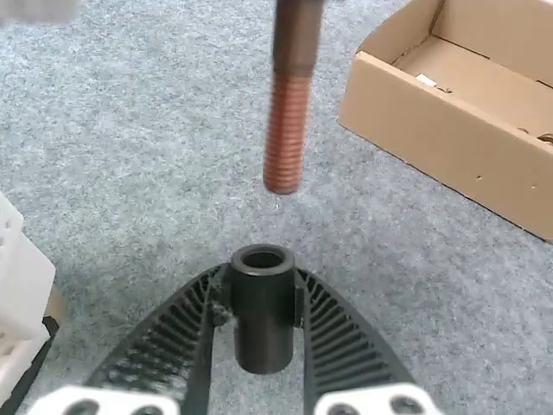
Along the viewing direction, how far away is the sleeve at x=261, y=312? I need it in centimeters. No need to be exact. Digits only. 12
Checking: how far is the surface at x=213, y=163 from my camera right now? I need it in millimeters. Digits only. 292
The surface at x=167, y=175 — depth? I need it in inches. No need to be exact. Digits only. 11
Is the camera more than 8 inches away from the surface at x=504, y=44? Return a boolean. True
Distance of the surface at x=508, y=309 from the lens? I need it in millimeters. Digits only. 247
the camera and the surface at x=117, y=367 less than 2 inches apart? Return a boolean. False
